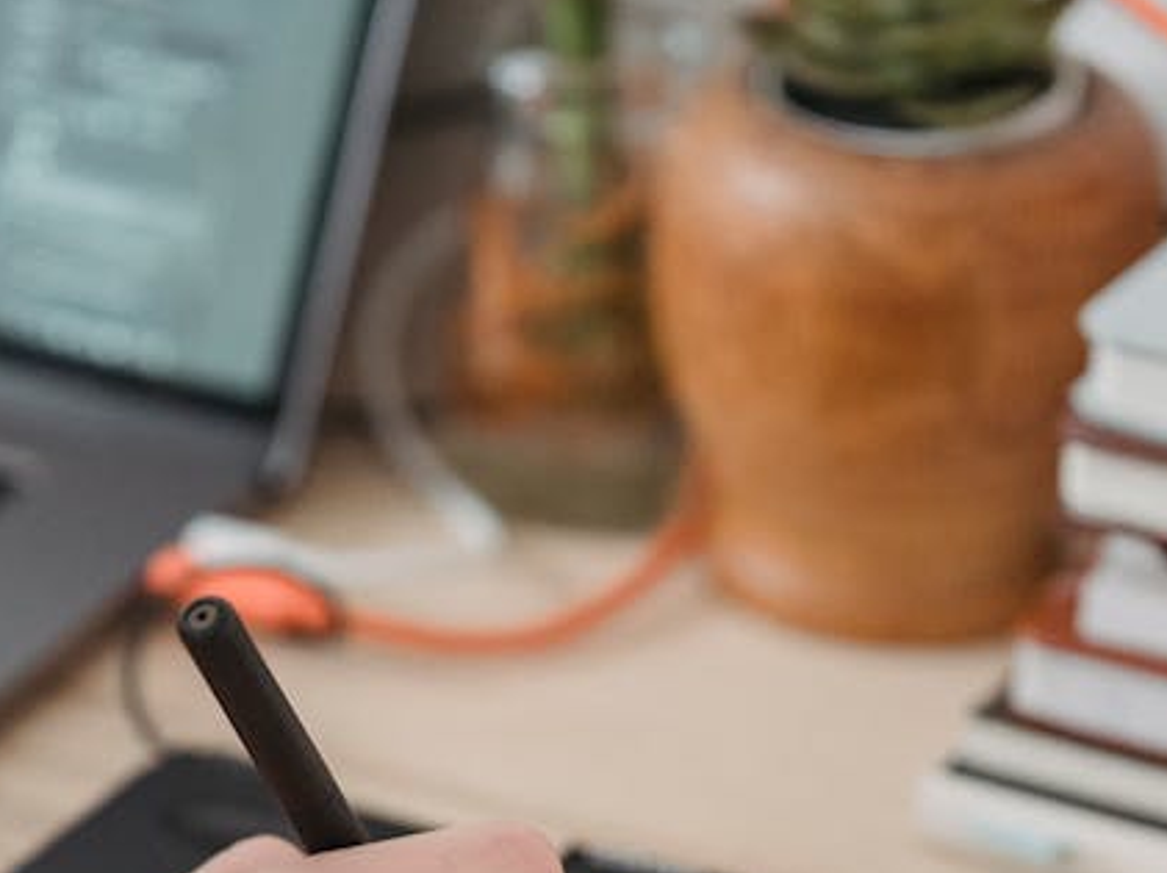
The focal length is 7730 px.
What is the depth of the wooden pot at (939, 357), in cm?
154.9
